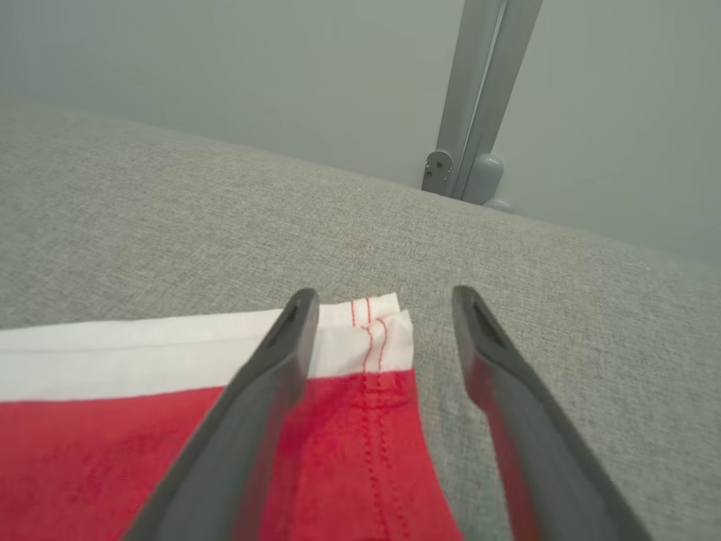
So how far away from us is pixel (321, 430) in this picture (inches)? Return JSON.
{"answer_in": 4.3}

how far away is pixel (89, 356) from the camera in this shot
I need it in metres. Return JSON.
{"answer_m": 0.121}

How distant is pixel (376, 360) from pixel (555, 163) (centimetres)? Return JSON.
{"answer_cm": 34.1}

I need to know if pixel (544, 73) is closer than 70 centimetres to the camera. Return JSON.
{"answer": true}

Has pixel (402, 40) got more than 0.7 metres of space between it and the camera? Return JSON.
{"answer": false}

